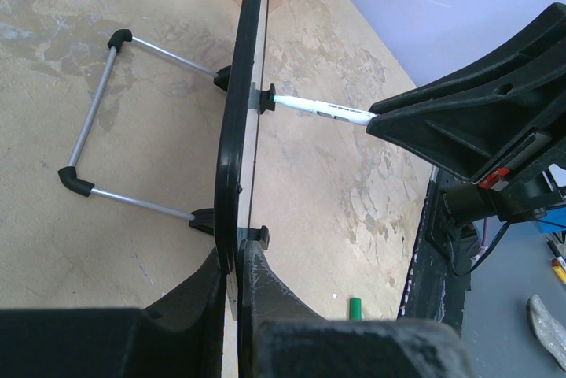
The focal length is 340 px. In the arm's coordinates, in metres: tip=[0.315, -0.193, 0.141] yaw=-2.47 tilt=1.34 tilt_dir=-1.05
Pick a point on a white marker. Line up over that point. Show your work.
White marker: pixel (337, 112)
Spot straight below the gripper: (149, 294)
Offset right in the picture ≈ 0.077 m
Offset up in the picture ≈ 0.113 m
Picture right, in the arm's axes = (cos(yaw), sin(yaw)) = (cos(-2.47), sin(-2.47)) = (-0.783, -0.622)
Picture up, in the arm's axes = (-sin(yaw), cos(yaw)) = (0.622, -0.783)
Move = offset right · picture right + offset up · picture up = 0.077 · (-0.783, -0.622) + 0.113 · (0.622, -0.783) = (0.010, -0.136) m
New position = tip + move = (0.315, -0.193) + (0.010, -0.136) = (0.325, -0.329) m
Length of the move = √(0.010² + (-0.136)²) = 0.136 m
Lined up before the move (within 0.02 m)? 0.136 ≥ 0.02, so no
